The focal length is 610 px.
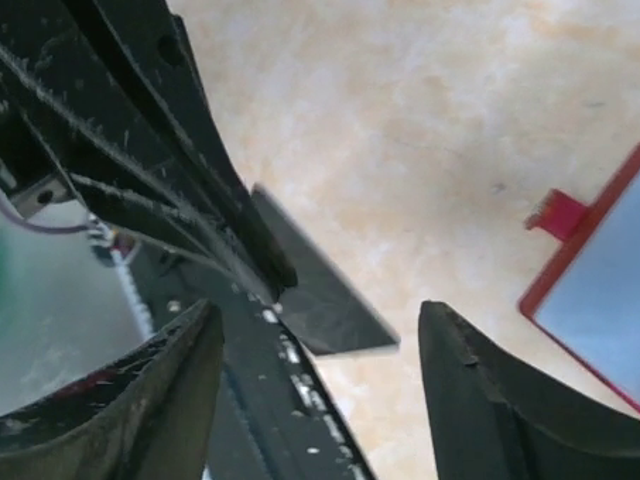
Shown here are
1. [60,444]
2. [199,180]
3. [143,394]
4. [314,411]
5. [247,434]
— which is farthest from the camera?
[247,434]

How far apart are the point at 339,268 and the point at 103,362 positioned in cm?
27.4

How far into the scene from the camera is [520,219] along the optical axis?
32.3cm

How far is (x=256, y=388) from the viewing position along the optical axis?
42.9 cm

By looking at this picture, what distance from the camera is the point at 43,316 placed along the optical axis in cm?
63.8

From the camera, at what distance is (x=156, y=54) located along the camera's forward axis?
172mm

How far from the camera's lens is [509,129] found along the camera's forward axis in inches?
13.10

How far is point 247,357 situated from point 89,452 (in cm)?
37.3

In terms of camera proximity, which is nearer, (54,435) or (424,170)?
(54,435)

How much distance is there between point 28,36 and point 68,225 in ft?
1.665

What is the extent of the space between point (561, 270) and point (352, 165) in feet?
0.519

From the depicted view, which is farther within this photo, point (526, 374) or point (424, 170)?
point (424, 170)

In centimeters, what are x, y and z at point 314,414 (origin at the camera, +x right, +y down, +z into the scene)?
(-0.3, 11.2, 39.6)

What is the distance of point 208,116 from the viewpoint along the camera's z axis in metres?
0.181

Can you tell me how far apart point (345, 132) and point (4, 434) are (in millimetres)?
355

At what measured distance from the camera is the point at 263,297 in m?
0.194

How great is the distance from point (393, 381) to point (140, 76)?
24.9 centimetres

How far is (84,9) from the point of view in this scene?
0.538ft

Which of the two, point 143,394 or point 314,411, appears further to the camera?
point 314,411

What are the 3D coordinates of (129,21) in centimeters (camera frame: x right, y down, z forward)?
(-5.2, -5.9, 16.6)

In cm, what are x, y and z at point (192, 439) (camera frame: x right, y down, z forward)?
(-2.5, 3.9, 12.2)

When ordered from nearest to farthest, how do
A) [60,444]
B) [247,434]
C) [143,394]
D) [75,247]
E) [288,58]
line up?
[60,444] → [143,394] → [247,434] → [288,58] → [75,247]

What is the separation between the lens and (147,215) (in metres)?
0.208
